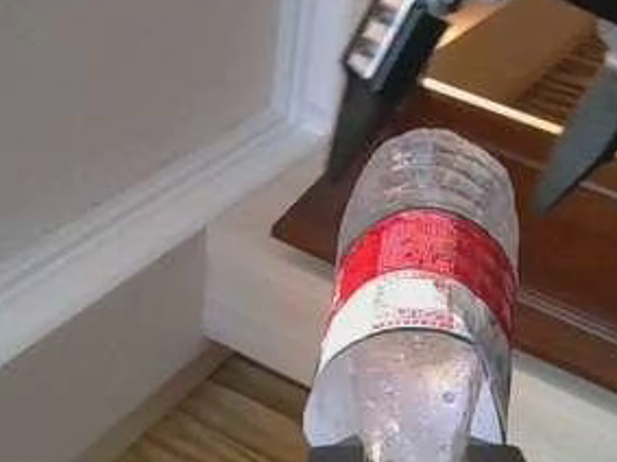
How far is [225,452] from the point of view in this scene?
2544 mm

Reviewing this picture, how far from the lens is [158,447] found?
253.4cm

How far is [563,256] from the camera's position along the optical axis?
1.957 meters

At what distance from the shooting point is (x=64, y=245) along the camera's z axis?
6.912 ft

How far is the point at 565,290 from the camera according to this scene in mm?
1946

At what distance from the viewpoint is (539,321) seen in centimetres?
195.7
